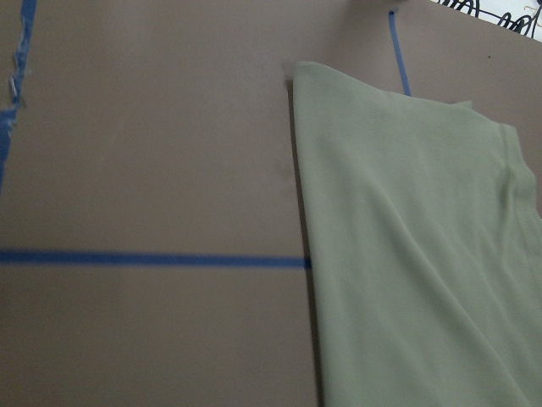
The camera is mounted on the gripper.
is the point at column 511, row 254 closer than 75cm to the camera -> Yes
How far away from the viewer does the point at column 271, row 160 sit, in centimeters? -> About 35.6cm from the camera.
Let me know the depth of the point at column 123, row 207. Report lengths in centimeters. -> Depth: 29.1cm.
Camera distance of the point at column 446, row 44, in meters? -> 0.542m or so.
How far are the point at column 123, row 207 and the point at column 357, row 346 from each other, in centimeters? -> Around 21.0cm.
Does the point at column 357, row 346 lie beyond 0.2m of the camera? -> Yes
